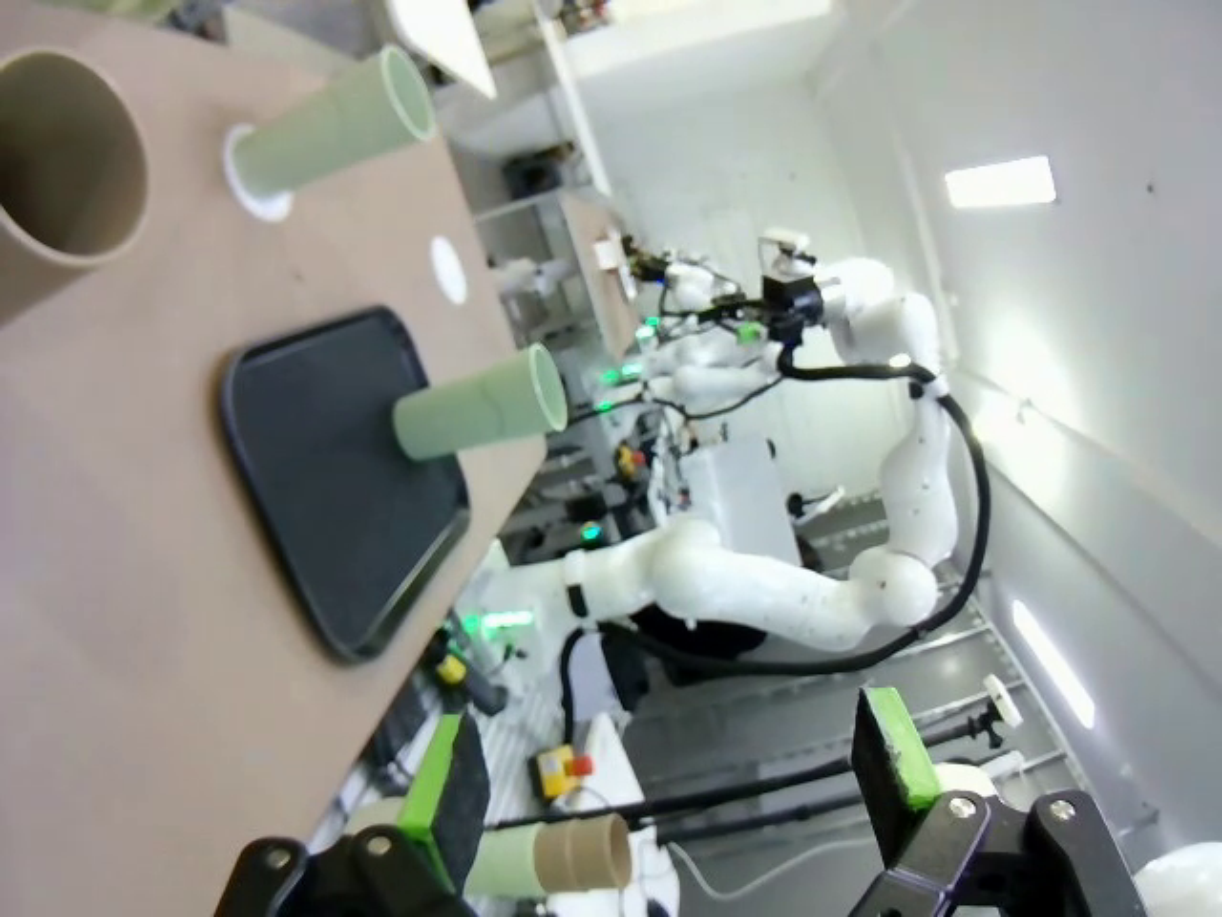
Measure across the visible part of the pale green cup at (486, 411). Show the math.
Actual size ≈ 17.6 cm
Endpoints: (400, 446), (559, 382)
Size in the image = √((559 - 400)² + (446 - 382)²) = 171 px
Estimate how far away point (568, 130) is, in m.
4.21
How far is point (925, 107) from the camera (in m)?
3.27
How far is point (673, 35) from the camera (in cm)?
341.1
